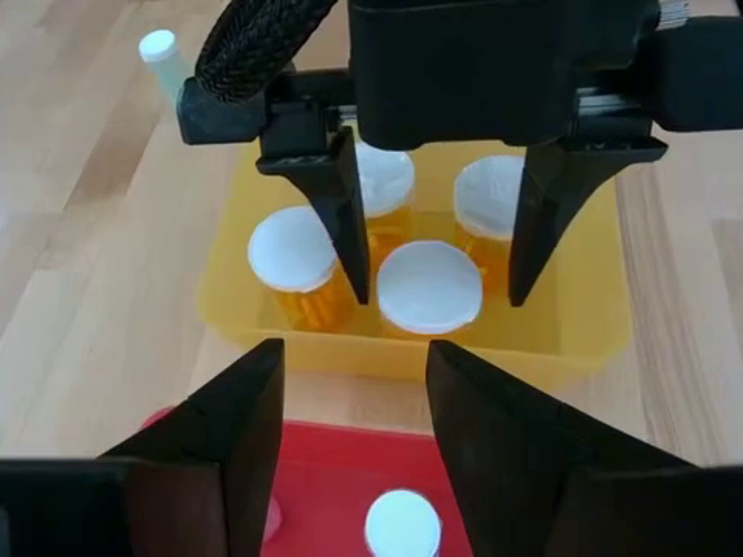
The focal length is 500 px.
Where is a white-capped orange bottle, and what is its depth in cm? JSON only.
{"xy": [431, 290], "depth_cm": 21.5}
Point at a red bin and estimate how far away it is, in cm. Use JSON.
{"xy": [322, 464], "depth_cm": 25.1}
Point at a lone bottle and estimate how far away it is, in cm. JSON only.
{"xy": [160, 56], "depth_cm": 35.5}
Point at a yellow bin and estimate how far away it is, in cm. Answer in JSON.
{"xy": [415, 333], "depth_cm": 21.3}
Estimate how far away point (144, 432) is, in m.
0.068
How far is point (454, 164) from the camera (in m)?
0.279
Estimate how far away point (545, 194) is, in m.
0.174
